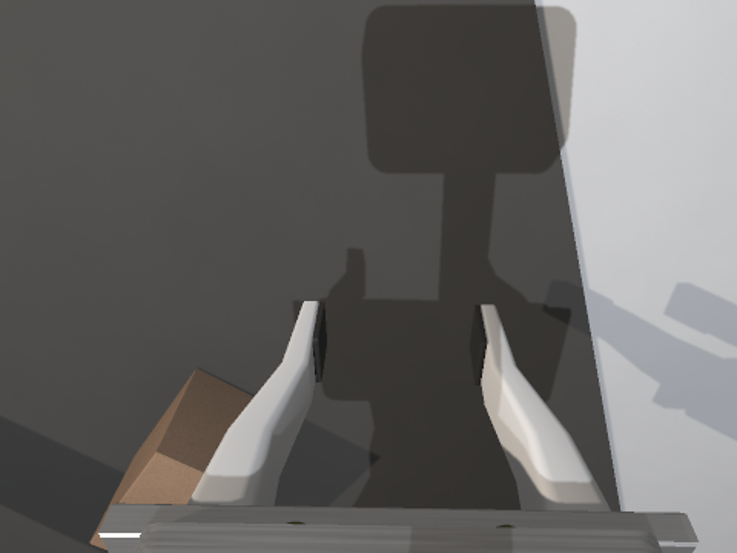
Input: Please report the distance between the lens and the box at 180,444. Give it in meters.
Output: roughly 0.232 m
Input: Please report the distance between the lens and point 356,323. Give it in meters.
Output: roughly 0.247 m
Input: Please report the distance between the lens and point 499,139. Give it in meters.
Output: roughly 0.199 m
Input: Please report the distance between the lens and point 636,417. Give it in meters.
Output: roughly 0.270 m
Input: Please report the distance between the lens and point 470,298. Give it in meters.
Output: roughly 0.236 m
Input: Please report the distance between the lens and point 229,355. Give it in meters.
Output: roughly 0.261 m
